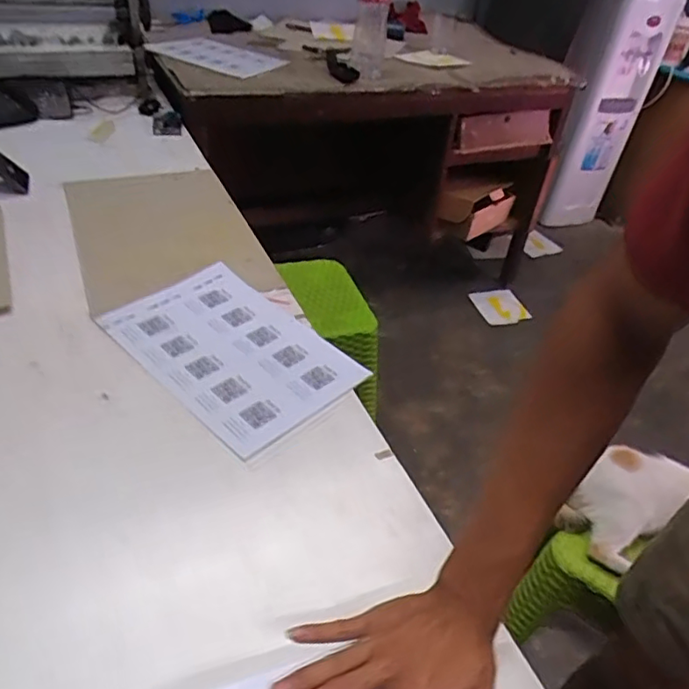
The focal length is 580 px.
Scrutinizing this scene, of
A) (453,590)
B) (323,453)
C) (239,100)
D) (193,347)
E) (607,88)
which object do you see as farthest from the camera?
(607,88)

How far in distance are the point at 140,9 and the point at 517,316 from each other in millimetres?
1633

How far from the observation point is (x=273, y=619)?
513mm

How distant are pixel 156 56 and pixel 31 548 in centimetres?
174.6

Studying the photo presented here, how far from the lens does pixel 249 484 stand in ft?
2.105

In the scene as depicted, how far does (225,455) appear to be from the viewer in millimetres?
669

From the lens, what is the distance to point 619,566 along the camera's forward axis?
81.0cm

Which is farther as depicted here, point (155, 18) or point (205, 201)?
point (155, 18)

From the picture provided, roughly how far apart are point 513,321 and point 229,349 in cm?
162.4

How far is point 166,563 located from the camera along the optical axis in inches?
22.51

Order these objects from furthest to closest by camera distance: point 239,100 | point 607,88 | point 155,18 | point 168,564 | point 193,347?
point 607,88
point 155,18
point 239,100
point 193,347
point 168,564

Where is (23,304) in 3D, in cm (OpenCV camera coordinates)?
(-46.1, -5.7, 83.8)

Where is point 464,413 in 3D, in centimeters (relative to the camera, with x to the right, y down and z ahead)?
(34.0, 19.6, 166.1)

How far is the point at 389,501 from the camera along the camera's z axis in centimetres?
62.0

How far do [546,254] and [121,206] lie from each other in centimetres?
191.1

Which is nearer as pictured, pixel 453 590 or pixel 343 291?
pixel 453 590

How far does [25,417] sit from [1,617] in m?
0.246

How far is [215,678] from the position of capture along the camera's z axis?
470 mm

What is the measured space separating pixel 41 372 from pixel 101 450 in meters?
0.154

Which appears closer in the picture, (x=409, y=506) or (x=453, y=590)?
(x=453, y=590)

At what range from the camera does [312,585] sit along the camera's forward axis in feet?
1.772

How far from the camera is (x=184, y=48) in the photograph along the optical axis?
1.902 meters

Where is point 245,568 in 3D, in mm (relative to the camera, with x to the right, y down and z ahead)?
(-95, 216, 564)
